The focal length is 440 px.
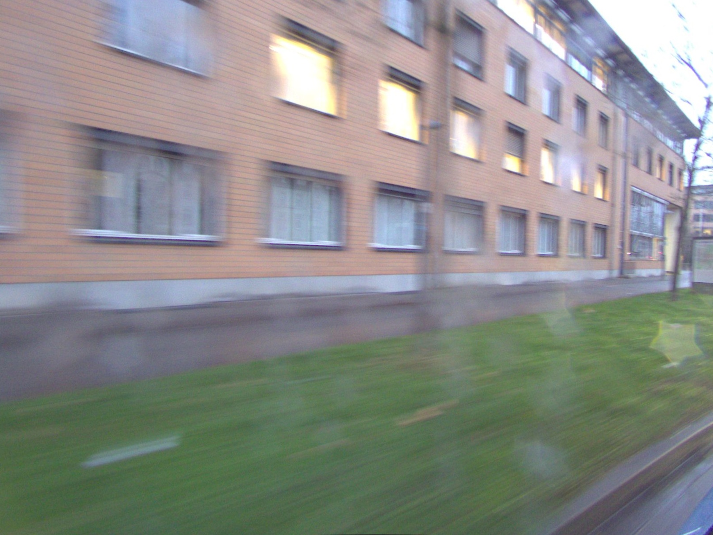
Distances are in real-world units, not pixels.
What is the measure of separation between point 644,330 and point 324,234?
8266 millimetres

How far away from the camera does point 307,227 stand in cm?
1251

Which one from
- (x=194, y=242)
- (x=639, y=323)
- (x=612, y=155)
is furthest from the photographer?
(x=612, y=155)

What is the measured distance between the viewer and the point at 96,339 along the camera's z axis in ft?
20.3

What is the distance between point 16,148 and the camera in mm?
7678

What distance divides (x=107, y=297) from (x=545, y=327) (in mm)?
8165

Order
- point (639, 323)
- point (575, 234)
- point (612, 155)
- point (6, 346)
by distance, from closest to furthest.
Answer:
point (6, 346) < point (639, 323) < point (575, 234) < point (612, 155)

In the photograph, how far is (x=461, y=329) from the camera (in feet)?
24.0

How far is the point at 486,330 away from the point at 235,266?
5.91 meters

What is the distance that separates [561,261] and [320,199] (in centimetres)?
1561

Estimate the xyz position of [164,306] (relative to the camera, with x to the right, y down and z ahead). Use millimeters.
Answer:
(-3990, 769, 9405)

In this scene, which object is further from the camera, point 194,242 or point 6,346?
point 194,242

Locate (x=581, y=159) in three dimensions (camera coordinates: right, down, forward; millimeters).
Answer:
(13047, -5992, 24985)

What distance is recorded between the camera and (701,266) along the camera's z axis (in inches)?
699

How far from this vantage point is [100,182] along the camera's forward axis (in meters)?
15.0

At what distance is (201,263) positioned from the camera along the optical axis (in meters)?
9.89

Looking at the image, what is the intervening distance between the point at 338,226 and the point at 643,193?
99.1 feet

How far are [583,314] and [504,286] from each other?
25.7ft

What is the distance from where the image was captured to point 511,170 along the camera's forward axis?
18915 mm

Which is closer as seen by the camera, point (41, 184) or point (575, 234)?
point (41, 184)

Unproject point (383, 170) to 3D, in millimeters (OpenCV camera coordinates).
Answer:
(854, -2904, 13647)

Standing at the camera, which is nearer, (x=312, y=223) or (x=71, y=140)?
(x=71, y=140)

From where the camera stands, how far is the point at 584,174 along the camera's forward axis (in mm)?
25071
